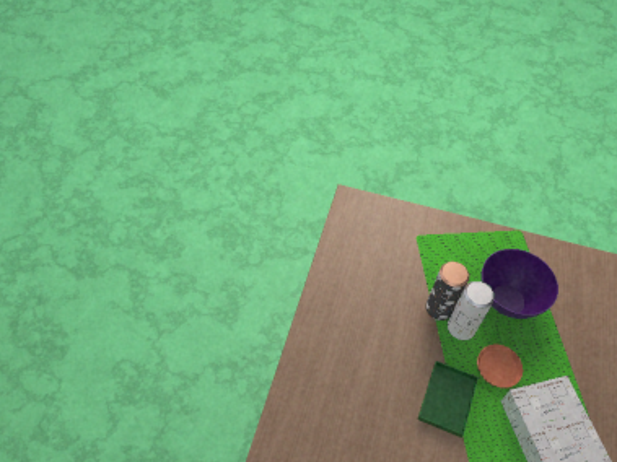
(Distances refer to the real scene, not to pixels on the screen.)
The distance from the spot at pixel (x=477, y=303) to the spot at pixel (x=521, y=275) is 0.215 metres.
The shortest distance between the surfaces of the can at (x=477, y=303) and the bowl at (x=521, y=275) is 0.021 metres.
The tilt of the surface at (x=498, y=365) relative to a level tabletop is 0°.
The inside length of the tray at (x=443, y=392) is 0.107 metres.
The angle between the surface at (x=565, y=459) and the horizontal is 0°.
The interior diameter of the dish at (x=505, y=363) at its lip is 0.079 metres.
